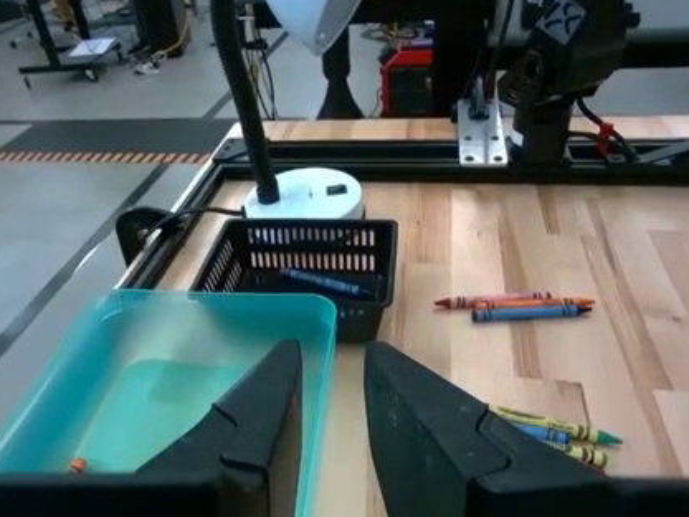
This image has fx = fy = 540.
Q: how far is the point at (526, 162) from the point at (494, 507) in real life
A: 0.593 m.
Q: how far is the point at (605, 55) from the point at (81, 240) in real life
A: 2.095 m.
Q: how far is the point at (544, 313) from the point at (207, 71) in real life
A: 3.753 m.
